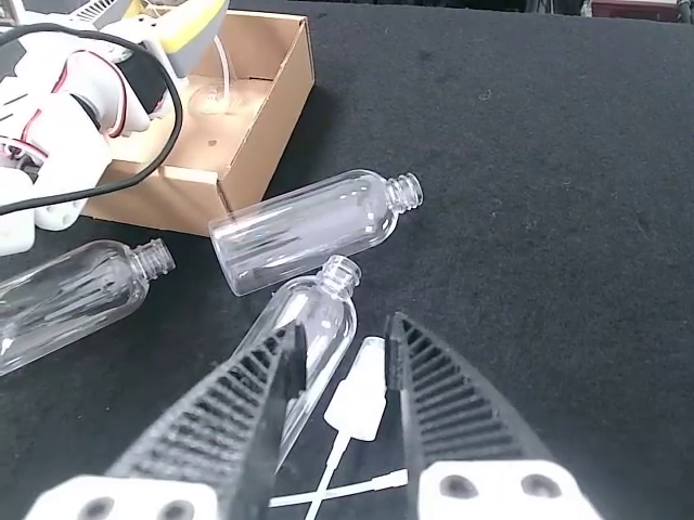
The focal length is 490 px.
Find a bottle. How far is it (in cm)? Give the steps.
Position in the image: (312, 230)
Opposite edges: (219, 261), (421, 186)
Span in the image = √((421 - 219)² + (261 - 186)²) = 215 px
Physical span ≈ 11.1 cm
Distance = focal length · physical span / span in the image = 490 · 11.1 / 215 = 25.3 cm
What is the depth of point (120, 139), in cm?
32.5
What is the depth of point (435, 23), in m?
0.370
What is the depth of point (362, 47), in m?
0.361
